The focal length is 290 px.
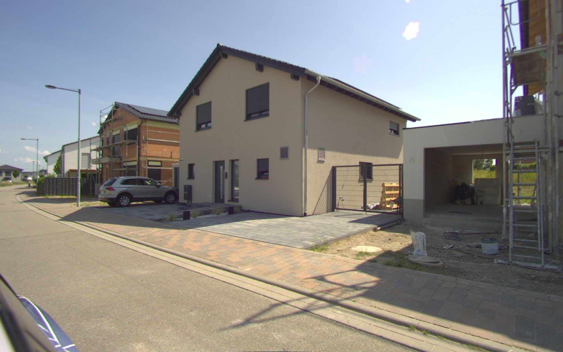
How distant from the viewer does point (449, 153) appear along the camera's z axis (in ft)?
50.6

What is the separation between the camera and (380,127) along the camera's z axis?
15690 mm

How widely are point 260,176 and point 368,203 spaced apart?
17.3ft

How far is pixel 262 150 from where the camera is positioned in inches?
489

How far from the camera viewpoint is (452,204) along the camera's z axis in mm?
13998

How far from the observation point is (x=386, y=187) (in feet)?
43.5

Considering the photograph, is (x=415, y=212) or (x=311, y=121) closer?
(x=415, y=212)

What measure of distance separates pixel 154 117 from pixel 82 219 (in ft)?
43.4

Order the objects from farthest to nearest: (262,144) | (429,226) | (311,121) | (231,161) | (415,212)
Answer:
(231,161), (262,144), (311,121), (415,212), (429,226)

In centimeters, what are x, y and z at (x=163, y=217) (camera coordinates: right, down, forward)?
(-427, 154, 1099)

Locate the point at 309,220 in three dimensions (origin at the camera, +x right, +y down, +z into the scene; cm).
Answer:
(108, 147, 968)

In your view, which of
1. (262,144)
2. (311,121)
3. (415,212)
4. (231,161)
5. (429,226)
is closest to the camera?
(429,226)

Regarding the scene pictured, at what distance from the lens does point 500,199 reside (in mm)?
14022

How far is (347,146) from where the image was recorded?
13.3 m

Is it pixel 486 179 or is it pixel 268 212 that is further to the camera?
pixel 486 179

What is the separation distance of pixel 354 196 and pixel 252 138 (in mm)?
5433

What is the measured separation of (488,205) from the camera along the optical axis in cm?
1301

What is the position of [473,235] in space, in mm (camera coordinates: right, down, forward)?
(5213, 1552, 7761)

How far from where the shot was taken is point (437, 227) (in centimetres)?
887

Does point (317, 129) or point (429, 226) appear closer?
point (429, 226)

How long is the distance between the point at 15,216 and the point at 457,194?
68.9ft

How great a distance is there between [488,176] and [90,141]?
143ft

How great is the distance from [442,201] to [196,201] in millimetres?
12489
